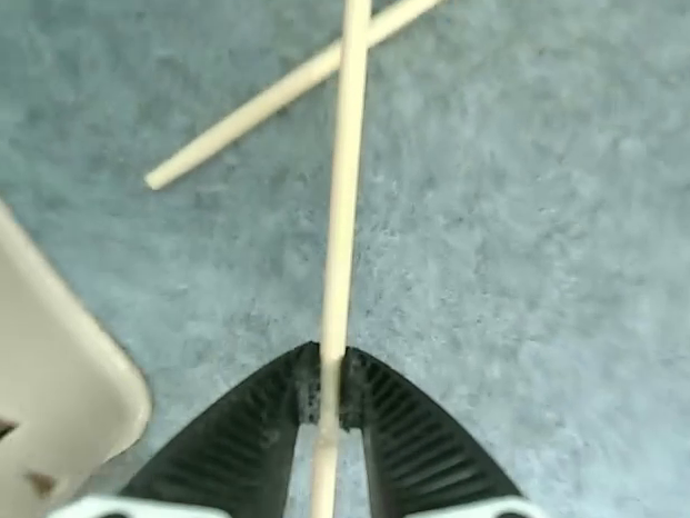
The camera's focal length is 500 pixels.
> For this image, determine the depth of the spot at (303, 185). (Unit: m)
0.14m
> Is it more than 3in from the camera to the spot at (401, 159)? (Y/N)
Y
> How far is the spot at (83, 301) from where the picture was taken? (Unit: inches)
6in
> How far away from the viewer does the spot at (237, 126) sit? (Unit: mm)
138mm
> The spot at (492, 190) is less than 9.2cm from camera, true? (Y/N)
N
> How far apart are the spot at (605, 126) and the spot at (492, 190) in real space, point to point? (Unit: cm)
4cm
